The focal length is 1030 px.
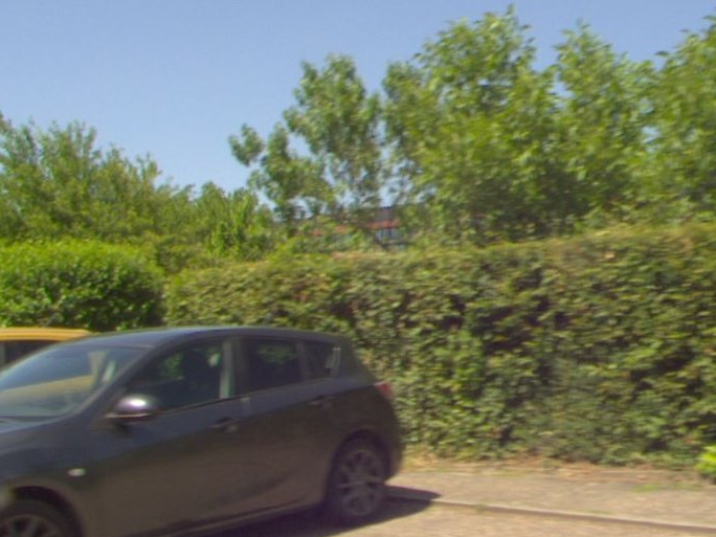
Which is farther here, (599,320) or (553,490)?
(599,320)

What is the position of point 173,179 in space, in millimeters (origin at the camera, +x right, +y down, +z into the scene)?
(-3769, -1768, 22537)

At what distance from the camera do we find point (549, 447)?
944 centimetres

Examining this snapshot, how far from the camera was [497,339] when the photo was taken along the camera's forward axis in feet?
32.5

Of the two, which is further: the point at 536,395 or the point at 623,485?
the point at 536,395

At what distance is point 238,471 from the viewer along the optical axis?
6646 mm

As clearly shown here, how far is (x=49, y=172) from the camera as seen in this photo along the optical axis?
22183 millimetres

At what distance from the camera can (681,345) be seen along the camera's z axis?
843 centimetres

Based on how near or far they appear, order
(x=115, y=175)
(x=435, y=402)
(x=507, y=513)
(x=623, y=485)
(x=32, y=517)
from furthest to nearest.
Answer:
(x=115, y=175)
(x=435, y=402)
(x=623, y=485)
(x=507, y=513)
(x=32, y=517)

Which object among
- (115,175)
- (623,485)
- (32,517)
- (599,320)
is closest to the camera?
(32,517)

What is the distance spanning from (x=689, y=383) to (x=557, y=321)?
228 centimetres

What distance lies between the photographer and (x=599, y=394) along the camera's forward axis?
9095 mm

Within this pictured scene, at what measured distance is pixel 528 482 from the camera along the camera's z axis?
8.83 meters

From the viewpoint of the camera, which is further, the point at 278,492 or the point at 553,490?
the point at 553,490

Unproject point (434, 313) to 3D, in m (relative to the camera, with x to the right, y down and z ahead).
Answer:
(0.79, 0.44, 10.30)

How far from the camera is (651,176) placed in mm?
9636

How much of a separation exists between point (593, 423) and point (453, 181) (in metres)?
2.80

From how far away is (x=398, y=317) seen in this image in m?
10.8

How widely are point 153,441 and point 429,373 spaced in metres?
4.50

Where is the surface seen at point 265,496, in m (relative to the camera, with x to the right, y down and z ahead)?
(-0.59, 1.45, 6.85)

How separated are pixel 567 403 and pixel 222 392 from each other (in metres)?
3.18

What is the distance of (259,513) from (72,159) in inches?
650

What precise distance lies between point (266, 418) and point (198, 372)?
1.86 ft
